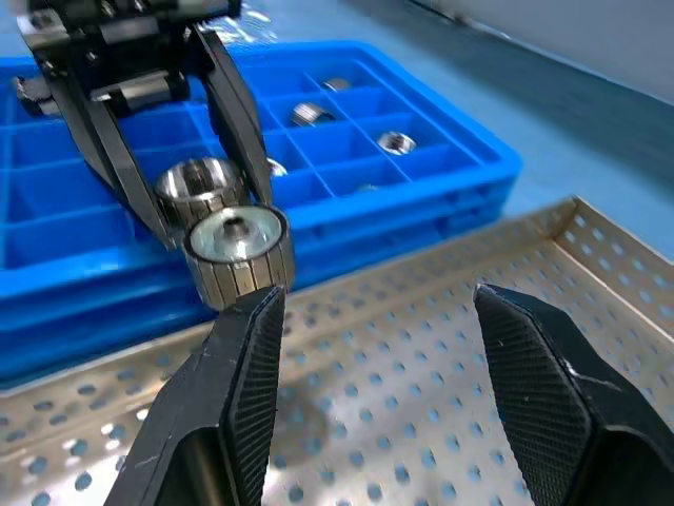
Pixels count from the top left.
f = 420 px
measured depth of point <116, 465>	17 centimeters
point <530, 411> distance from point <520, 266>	22 centimeters
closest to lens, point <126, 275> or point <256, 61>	point <126, 275>
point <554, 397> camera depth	7 centimeters
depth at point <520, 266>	28 centimeters
